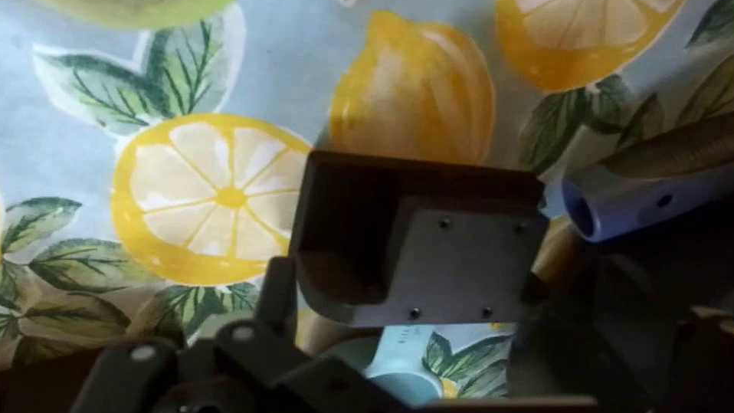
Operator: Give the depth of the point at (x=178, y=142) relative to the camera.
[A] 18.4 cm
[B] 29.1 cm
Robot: [A] 18.4 cm
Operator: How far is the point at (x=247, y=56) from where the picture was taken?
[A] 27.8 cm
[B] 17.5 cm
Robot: [B] 17.5 cm
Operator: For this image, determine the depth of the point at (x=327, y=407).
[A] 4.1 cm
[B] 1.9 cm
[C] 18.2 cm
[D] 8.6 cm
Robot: [D] 8.6 cm
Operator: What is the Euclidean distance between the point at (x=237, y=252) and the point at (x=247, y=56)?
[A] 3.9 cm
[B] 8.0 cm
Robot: [B] 8.0 cm
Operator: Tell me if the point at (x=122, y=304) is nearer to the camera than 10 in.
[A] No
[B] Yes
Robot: [B] Yes
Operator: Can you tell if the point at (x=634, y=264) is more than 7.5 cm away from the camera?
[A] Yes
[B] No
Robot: [A] Yes
